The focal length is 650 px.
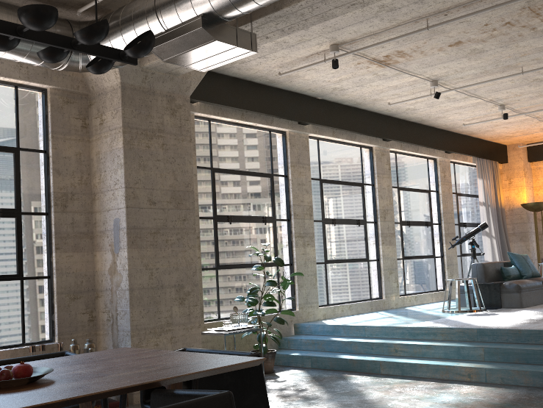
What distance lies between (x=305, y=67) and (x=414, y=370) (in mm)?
3648

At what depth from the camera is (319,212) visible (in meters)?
9.75

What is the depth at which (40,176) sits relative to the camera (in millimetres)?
6383

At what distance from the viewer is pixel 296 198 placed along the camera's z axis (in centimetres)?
925

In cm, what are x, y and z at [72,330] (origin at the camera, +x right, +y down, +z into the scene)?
(-198, 126, 638)

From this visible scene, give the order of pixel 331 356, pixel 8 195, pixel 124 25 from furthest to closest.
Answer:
pixel 331 356 > pixel 8 195 > pixel 124 25

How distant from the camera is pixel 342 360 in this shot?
296 inches

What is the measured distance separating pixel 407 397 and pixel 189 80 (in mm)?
3915

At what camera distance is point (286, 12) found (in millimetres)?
5409

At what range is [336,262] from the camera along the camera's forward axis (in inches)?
391

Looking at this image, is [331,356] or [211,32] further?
[331,356]

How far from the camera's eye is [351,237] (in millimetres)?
10301

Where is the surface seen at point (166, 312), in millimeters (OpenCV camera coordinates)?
(-1069, 1106, 6564)

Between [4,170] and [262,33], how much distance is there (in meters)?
2.74

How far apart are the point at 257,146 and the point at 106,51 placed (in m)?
5.17

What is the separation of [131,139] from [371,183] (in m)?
5.39

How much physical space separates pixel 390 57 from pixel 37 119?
4.12 meters

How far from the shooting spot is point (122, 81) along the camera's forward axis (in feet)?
21.2

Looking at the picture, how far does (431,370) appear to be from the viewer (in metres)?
6.79

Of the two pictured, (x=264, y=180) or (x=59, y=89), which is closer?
(x=59, y=89)

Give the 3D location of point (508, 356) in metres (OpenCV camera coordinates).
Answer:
(2.38, 1.54, 6.62)

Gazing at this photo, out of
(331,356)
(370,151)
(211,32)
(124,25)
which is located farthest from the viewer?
(370,151)

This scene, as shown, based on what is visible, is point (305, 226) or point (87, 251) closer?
point (87, 251)
